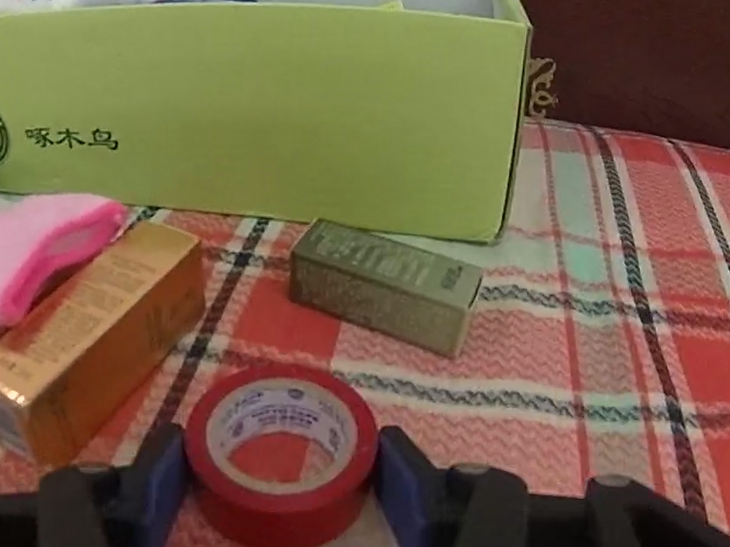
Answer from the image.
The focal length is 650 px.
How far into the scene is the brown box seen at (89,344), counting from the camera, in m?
about 0.164 metres
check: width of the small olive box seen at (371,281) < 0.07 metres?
yes
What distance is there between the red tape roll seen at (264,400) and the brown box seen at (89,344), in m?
about 0.050 metres
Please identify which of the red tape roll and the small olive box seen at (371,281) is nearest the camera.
the red tape roll
